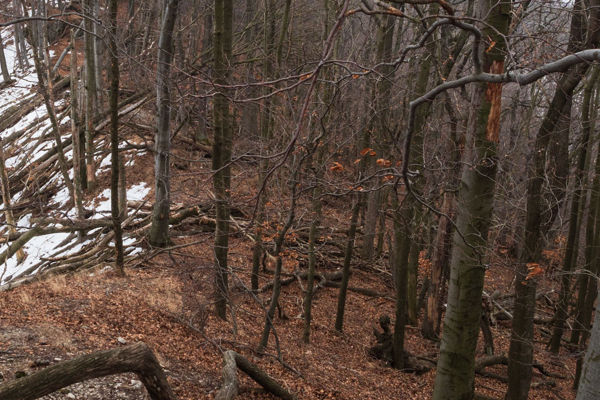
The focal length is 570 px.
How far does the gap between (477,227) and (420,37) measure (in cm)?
322

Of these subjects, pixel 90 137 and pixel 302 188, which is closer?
pixel 302 188

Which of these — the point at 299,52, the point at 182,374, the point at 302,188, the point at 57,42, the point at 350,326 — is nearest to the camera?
the point at 182,374

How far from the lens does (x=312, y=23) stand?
20.4 meters

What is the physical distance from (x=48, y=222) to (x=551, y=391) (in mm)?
11714

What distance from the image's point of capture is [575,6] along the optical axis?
788cm

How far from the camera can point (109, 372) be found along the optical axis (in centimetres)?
434

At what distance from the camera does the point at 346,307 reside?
13.9 m

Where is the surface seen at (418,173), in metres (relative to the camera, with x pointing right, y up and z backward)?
(0.74, 0.17, -3.77)

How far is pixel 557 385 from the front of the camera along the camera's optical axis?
12.2 metres

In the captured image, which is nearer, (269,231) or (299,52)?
(269,231)

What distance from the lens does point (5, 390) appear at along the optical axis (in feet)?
12.7

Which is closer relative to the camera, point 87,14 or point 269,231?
point 87,14

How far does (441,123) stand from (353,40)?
16.2ft

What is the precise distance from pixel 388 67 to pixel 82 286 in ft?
22.3

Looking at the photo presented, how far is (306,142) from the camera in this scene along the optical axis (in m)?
7.06

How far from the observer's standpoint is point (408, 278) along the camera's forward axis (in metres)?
11.8

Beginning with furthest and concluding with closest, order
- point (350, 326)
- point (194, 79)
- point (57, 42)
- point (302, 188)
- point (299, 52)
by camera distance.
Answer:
point (57, 42) → point (299, 52) → point (350, 326) → point (302, 188) → point (194, 79)

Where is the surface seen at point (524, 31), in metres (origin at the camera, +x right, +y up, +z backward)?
(2.28, 1.73, -6.28)

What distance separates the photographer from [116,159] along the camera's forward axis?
29.5ft

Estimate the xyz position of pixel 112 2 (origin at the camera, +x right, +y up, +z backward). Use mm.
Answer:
(-2834, 2983, -8347)

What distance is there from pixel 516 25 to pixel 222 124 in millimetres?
3911

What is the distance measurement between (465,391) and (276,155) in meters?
4.41
